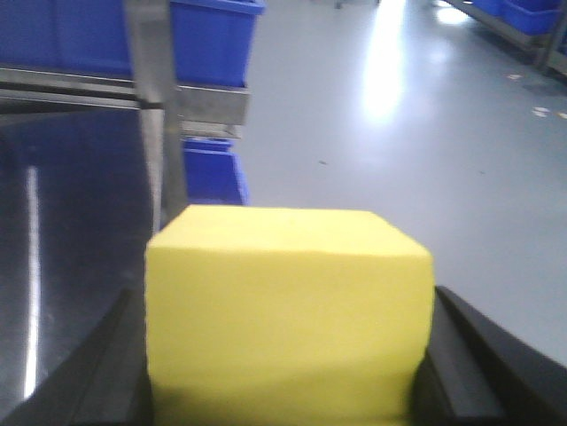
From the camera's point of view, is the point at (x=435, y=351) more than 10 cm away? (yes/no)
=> no
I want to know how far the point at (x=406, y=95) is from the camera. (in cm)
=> 249.2 cm
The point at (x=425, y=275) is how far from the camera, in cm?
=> 8.7 cm
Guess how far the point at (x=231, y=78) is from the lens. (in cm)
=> 79.0 cm
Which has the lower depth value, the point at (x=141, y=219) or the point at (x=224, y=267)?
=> the point at (x=224, y=267)
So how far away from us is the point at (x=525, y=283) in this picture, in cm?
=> 145.6 cm
